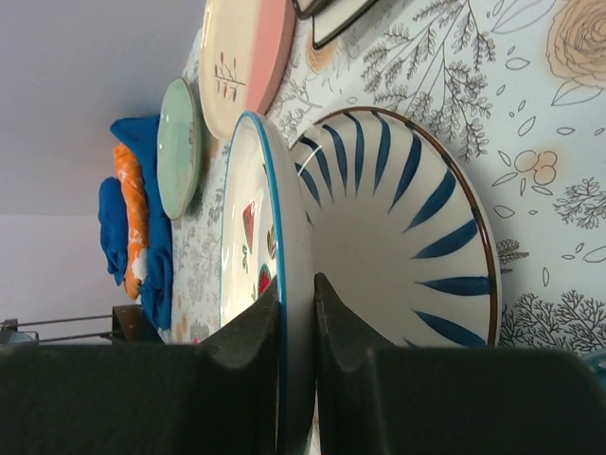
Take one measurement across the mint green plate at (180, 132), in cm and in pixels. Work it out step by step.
True size ~ 18.6 cm
Edges: (180, 78), (180, 216)
Size in the image = 216 - 78 = 138 px
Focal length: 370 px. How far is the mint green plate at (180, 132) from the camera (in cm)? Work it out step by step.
Depth = focal length * true size / size in the image = 370 * 18.6 / 138 = 49.9 cm
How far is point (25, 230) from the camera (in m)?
0.907
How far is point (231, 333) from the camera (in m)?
0.085
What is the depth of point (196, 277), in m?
0.519
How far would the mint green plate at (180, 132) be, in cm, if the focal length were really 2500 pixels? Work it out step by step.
Depth = focal length * true size / size in the image = 2500 * 18.6 / 138 = 337.0 cm
